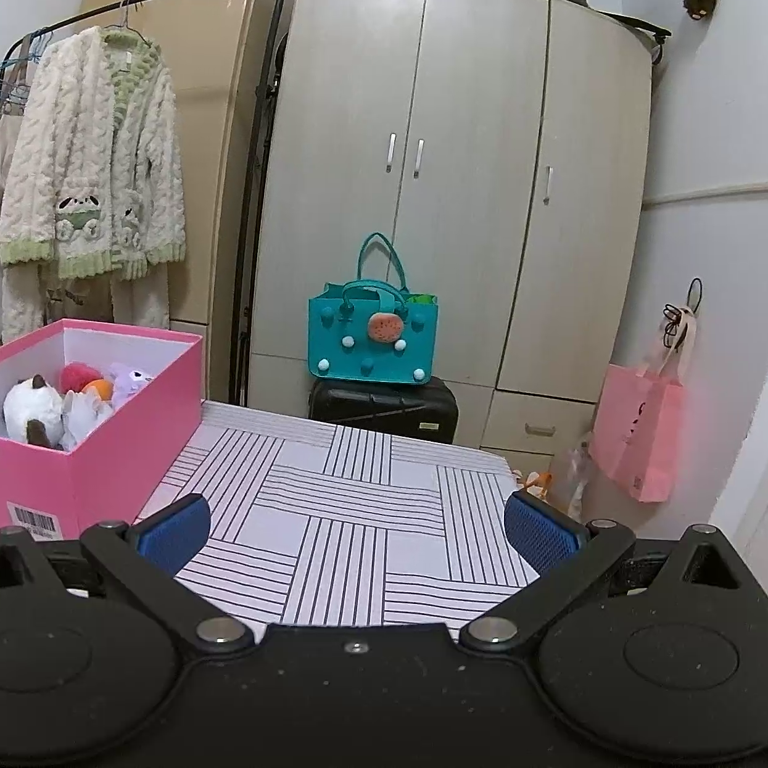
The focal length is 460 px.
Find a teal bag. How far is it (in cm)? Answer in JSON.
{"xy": [370, 329], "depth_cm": 99.3}
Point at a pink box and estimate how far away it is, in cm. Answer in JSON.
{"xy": [107, 479], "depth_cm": 28.8}
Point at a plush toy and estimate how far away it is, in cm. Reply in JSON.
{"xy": [31, 407], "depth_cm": 35.1}
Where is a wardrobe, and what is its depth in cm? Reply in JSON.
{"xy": [473, 120], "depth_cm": 98.3}
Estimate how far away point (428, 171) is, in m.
1.039
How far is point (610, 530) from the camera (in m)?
0.089
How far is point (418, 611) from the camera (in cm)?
30.0
